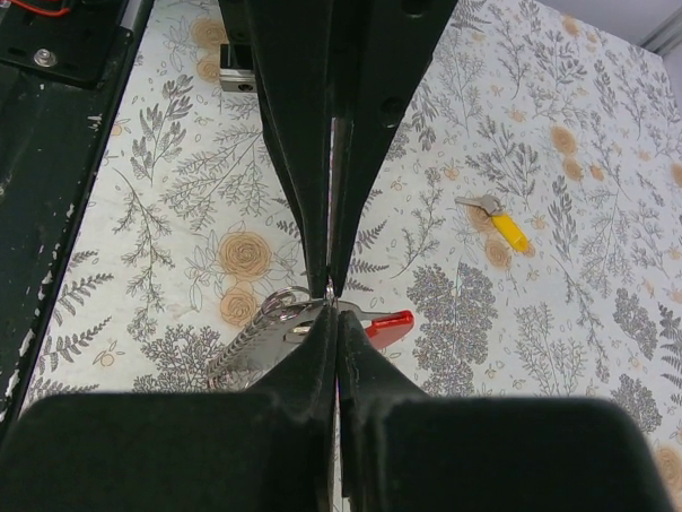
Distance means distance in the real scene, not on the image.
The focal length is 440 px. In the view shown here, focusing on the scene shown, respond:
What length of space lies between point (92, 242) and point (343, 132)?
0.771 feet

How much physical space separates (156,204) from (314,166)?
0.22 metres

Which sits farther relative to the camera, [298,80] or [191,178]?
[191,178]

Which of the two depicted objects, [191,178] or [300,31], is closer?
[300,31]

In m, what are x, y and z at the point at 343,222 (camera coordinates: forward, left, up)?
(0.155, -0.001, 0.012)

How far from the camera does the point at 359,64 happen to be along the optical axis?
12.0 cm

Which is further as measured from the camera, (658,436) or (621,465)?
(658,436)

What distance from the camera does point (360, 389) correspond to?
0.266 ft

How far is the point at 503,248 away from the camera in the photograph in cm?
42.4

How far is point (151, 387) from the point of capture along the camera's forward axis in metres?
0.28

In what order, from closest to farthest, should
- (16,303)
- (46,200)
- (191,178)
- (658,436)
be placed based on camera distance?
(16,303), (46,200), (191,178), (658,436)

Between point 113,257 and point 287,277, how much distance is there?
0.12 meters

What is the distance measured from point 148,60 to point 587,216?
1.517ft

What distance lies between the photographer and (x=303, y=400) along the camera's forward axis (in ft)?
0.24

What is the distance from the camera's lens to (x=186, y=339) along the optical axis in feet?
0.97

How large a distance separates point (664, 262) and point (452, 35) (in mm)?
360

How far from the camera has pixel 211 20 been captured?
1.331ft

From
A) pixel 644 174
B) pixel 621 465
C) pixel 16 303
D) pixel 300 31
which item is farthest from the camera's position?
pixel 644 174

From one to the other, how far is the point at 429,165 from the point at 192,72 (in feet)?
0.75

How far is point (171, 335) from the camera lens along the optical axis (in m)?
0.29

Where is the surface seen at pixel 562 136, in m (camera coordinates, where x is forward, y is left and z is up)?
(0.523, -0.263, 0.142)

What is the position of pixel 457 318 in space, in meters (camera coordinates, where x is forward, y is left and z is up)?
(0.376, -0.100, -0.053)

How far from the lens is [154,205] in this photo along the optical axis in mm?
323
